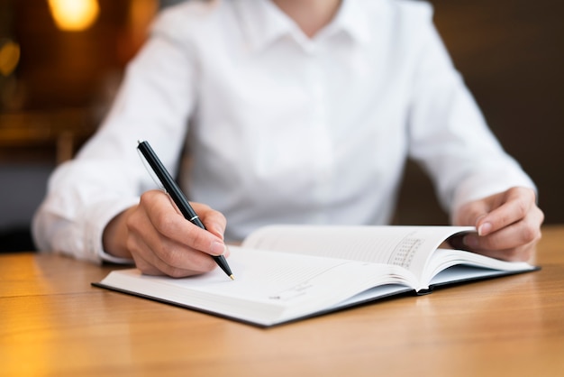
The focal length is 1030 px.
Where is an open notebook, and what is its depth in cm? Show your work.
Location: (316, 272)
Opposite edges: (93, 283), (529, 265)
Apparent size = √((529 - 93)² + (283 - 265)²) = 436 px
Actual size ≈ 32.6 cm
Distance from the camera = focal length · actual size / apparent size = 1030 · 32.6 / 436 = 77.0 cm
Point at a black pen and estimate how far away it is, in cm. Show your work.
Location: (177, 195)
Opposite edges: (141, 141), (232, 278)
Apparent size = √((232 - 141)² + (278 - 141)²) = 164 px
Actual size ≈ 12.6 cm
Distance from the camera = focal length · actual size / apparent size = 1030 · 12.6 / 164 = 79.1 cm
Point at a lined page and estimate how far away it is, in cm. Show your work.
Location: (357, 242)
Opposite edges: (245, 240), (472, 229)
Apparent size = √((472 - 245)² + (240 - 229)²) = 227 px
Actual size ≈ 18.6 cm
Distance from the camera = focal length · actual size / apparent size = 1030 · 18.6 / 227 = 84.4 cm
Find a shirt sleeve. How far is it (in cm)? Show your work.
Location: (115, 149)
Opposite edges: (59, 250), (186, 44)
Apparent size = √((186 - 59)² + (250 - 44)²) = 242 px
Actual size ≈ 25.9 cm
Distance from the camera = focal length · actual size / apparent size = 1030 · 25.9 / 242 = 110.2 cm
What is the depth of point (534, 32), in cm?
142.2
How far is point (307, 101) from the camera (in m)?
1.205
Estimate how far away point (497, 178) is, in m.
1.058
